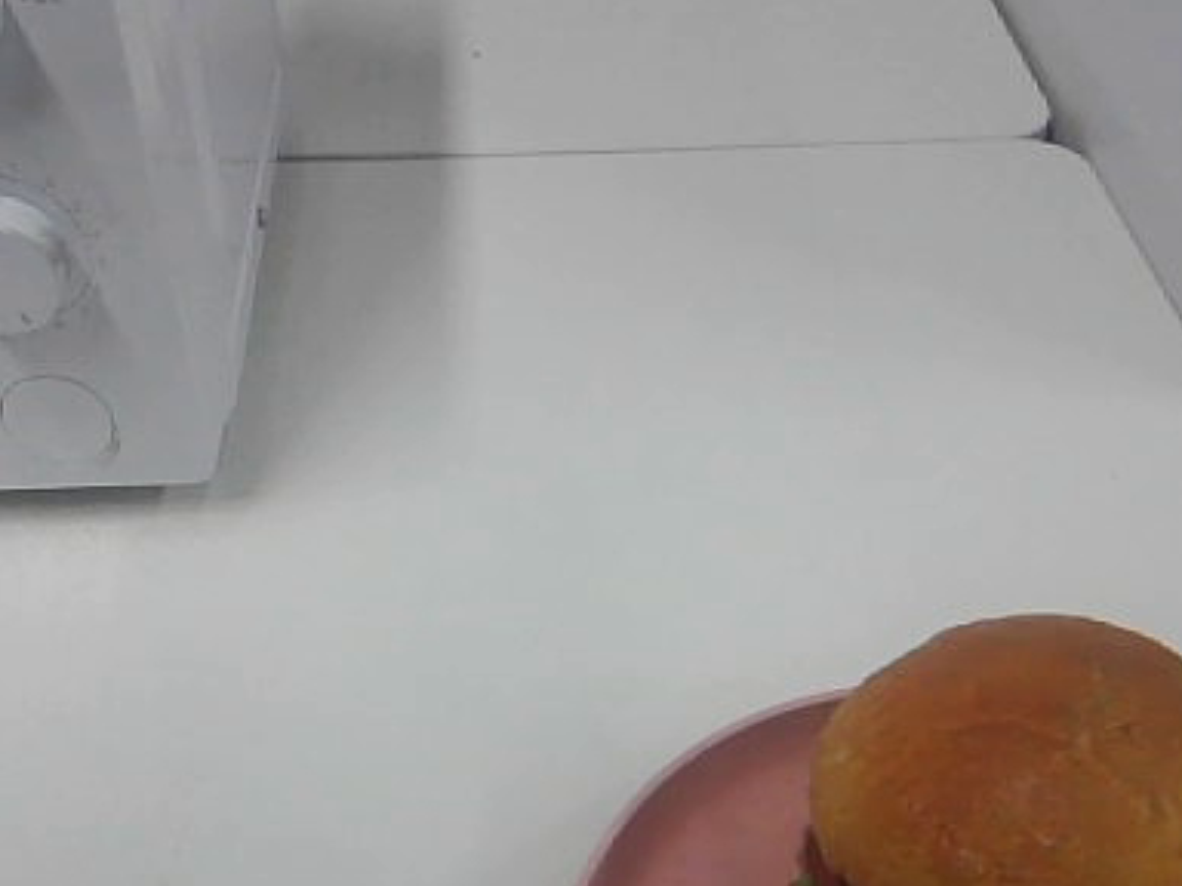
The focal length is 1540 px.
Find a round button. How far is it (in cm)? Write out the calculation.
Position in the image: (56, 416)
Opposite edges: (1, 419), (112, 419)
Span in pixels = 112 - 1 = 111 px
True span ~ 3.4 cm
Depth = focal length * true span / span in pixels = 1540 * 3.4 / 111 = 47.2 cm
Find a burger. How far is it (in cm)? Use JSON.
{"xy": [1041, 786], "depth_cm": 30.6}
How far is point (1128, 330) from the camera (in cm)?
58.4
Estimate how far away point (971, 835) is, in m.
0.310
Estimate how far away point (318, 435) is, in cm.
54.9
